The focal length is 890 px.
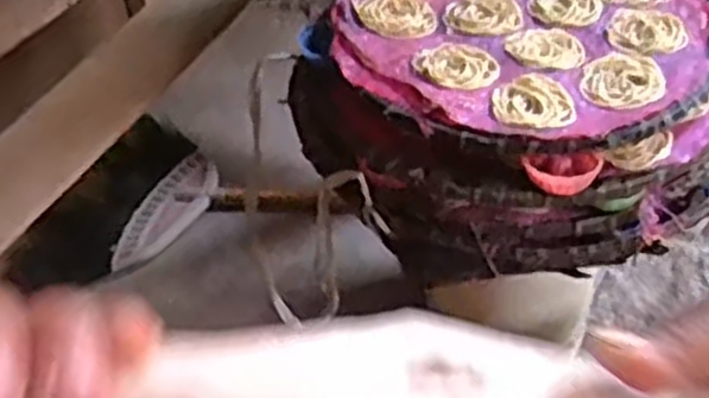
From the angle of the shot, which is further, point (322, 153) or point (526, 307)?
point (526, 307)

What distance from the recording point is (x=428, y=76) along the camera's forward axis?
0.76 m

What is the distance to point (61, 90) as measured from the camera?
0.85 m

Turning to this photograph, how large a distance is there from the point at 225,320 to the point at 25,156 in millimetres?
369

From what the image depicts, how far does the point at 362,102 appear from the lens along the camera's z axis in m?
0.76

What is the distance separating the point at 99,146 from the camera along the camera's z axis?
0.84 meters

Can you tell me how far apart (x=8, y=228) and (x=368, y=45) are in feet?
1.07

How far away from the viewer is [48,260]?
1.24 m

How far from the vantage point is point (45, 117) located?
2.752ft

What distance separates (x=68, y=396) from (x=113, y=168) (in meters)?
1.17

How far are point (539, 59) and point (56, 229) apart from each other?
0.76 m

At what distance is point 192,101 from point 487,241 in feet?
2.67

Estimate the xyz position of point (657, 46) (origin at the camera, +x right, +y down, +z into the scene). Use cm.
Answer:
(27.3, -13.8, 77.9)

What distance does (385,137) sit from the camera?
770 mm

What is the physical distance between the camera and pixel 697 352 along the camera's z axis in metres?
0.26

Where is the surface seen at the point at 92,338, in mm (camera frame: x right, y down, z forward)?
(-59, 32, 214)

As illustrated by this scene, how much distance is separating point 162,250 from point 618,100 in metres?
0.69

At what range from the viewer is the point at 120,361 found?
21.4 centimetres

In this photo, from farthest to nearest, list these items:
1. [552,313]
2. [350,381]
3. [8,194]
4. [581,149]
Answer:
[552,313] > [8,194] > [581,149] > [350,381]

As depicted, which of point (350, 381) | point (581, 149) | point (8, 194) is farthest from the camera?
point (8, 194)

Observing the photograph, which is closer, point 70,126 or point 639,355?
point 639,355

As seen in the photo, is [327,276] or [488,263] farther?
[327,276]

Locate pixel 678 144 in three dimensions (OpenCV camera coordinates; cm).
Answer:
(27.3, -4.7, 72.4)
